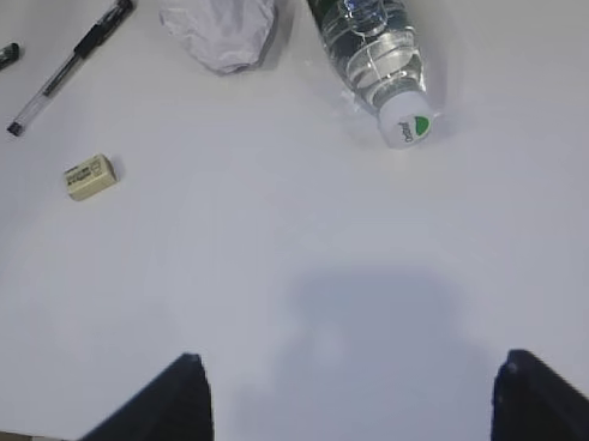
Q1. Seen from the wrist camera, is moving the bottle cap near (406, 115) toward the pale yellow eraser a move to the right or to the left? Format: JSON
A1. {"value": "left"}

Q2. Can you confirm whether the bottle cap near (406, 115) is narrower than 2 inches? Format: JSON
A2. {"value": true}

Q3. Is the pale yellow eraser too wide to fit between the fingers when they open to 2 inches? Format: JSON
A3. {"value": false}

